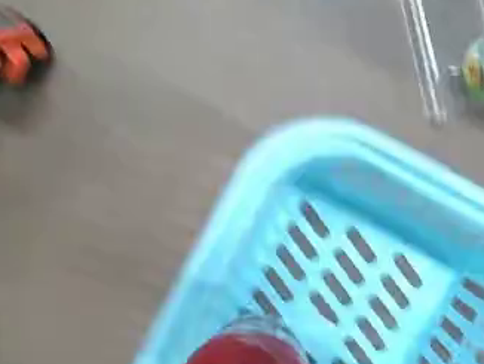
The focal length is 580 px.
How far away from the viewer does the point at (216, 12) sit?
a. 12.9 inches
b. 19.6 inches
b. 19.6 inches
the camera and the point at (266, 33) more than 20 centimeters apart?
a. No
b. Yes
b. Yes
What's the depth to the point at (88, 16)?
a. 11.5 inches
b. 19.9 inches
b. 19.9 inches
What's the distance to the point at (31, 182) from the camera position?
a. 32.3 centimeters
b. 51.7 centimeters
b. 51.7 centimeters
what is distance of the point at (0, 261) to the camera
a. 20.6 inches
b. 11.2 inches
a. 20.6 inches
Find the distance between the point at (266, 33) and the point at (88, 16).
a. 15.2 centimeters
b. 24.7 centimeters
a. 15.2 centimeters
